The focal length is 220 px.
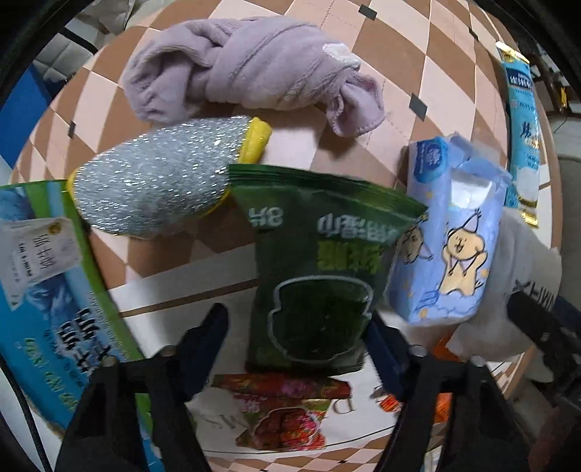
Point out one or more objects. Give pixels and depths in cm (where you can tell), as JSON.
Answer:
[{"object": "red packet", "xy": [283, 414]}, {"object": "green snack bag", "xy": [320, 276]}, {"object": "tablecloth", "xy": [363, 407], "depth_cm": 13.8}]

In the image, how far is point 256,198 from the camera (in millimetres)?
65

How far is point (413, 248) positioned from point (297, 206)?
5.1 cm

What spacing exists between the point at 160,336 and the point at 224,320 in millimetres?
66

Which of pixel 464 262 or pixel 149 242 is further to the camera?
pixel 149 242

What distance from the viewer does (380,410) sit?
0.14 metres

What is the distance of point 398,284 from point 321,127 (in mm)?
79

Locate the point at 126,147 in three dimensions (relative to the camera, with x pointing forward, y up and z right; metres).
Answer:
(0.064, 0.040, -0.067)

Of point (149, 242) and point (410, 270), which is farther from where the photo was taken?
point (149, 242)

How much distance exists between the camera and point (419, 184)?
78mm

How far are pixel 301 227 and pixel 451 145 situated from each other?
70 mm

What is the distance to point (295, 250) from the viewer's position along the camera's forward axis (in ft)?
0.23

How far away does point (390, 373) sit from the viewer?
0.217 ft

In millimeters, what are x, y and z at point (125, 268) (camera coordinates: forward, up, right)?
(107, -13, -101)

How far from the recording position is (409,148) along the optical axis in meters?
0.09

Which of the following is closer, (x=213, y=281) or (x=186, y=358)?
(x=186, y=358)

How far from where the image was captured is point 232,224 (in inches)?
4.05

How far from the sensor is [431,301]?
8.1 cm
